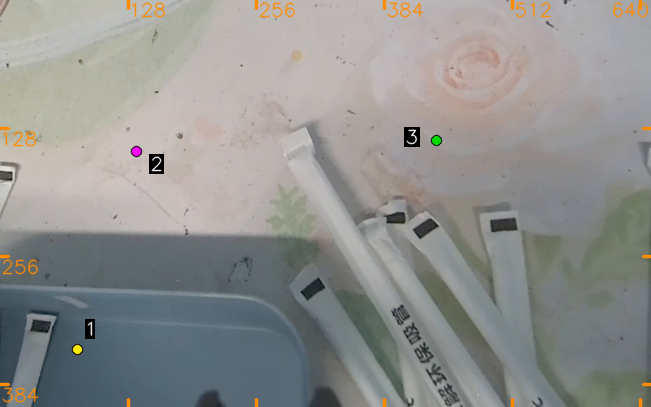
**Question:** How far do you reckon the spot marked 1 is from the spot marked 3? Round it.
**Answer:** Around 0.19 metres.

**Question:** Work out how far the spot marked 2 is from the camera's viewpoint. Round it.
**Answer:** About 0.26 metres.

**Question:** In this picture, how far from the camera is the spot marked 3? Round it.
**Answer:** Maybe 0.25 metres.

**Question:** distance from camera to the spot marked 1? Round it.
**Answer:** The depth is 0.24 metres.

